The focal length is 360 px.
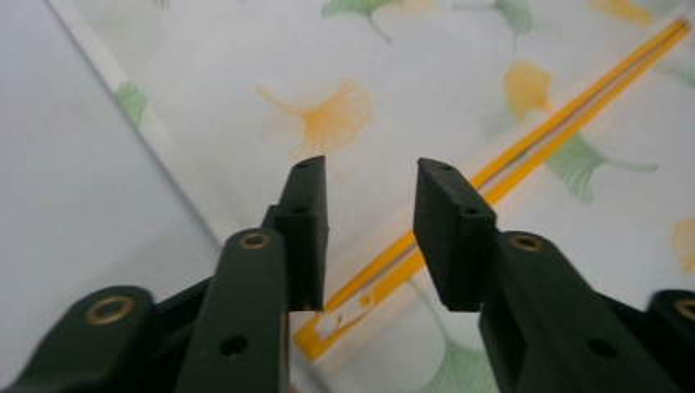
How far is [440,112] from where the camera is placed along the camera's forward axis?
202 mm

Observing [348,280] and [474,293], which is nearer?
[474,293]

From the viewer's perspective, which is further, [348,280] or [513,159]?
[513,159]

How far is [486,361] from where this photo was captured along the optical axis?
0.465 ft

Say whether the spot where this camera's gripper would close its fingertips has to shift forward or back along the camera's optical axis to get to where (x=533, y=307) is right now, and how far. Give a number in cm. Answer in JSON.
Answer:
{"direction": "back", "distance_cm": 5.6}

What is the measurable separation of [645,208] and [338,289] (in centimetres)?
17.5

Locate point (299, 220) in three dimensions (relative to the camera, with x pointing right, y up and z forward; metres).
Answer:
(-0.011, -0.005, 0.080)

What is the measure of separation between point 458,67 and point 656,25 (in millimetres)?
187

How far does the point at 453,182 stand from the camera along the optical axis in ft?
0.30

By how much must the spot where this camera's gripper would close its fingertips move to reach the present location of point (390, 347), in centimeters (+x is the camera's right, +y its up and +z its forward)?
(0.7, -5.7, 2.6)

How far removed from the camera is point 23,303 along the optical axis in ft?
0.42

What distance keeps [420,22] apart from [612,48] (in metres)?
0.14

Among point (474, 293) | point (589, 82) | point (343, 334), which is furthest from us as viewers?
point (589, 82)

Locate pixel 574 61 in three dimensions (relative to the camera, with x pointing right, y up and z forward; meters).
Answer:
(0.154, 0.092, 0.239)

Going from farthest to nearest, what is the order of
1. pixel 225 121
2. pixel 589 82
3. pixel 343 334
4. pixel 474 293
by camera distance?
1. pixel 589 82
2. pixel 225 121
3. pixel 343 334
4. pixel 474 293

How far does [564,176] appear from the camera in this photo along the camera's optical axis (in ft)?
0.63

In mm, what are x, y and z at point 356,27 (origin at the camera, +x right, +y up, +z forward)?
(6, 109, 228)

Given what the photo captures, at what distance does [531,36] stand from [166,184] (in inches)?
9.82

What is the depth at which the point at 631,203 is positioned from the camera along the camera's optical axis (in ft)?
0.63

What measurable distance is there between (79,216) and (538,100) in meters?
0.25

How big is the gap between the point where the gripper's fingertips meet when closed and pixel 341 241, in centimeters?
5.1

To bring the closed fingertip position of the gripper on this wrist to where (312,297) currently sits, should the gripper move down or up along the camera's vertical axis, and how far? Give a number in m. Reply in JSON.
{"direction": "down", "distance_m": 0.022}

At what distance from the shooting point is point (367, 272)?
152 millimetres

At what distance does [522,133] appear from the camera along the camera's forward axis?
20.3cm

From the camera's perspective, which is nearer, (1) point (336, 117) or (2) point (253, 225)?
(2) point (253, 225)

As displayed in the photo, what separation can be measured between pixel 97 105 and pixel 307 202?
0.15 meters

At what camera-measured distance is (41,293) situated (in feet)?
0.43
